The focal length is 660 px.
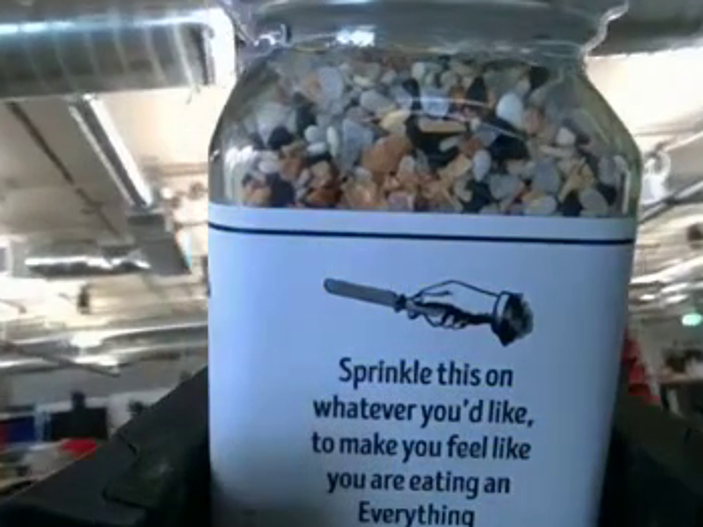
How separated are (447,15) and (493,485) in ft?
0.142

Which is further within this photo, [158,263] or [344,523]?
[158,263]

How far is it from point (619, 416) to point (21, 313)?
192.89 inches

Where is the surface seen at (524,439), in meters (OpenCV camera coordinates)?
(0.016, 0.016, 0.061)

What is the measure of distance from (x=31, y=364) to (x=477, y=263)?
4.822 meters

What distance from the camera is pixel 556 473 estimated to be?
0.205ft

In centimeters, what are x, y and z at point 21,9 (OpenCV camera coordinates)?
(-113.2, -87.2, 218.0)

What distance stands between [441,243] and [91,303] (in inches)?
189.93

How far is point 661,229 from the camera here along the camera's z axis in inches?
186.03

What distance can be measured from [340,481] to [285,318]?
0.054 ft

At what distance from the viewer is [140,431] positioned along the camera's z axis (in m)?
0.073

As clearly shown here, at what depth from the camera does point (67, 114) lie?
10.509 feet

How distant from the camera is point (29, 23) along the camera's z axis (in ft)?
7.144

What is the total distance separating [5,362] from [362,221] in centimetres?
486.7

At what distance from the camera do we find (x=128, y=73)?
2.380 meters

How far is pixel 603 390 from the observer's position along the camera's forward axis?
62 millimetres

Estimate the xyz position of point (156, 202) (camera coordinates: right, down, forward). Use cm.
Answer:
(-122.8, -38.1, 406.4)

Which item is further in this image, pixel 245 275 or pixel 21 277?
pixel 21 277

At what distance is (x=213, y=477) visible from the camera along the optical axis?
68mm

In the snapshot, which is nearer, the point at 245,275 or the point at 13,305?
the point at 245,275

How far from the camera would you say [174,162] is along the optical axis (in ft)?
12.234
